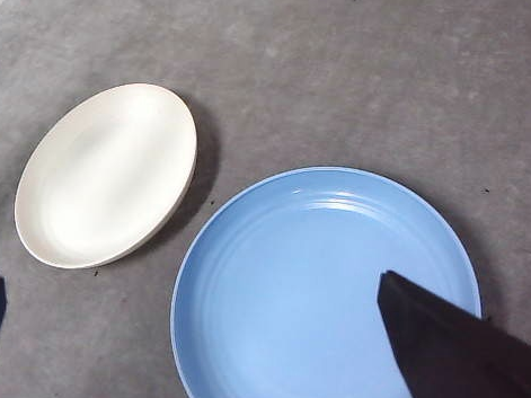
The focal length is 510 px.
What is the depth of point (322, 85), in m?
0.449
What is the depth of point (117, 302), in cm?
42.5
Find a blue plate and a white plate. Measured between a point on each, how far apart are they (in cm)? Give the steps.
Blue plate: pixel (281, 348), depth ≈ 34.3 cm
White plate: pixel (106, 176), depth ≈ 50.0 cm
Gap across the image ≈ 18.3 cm
Depth gap = 50.0 - 34.3 = 15.7 cm
Straight-line distance = √(gap across the image² + depth gap²) = √(18.3² + 15.7²) = 24.1 cm
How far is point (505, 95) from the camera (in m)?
0.371
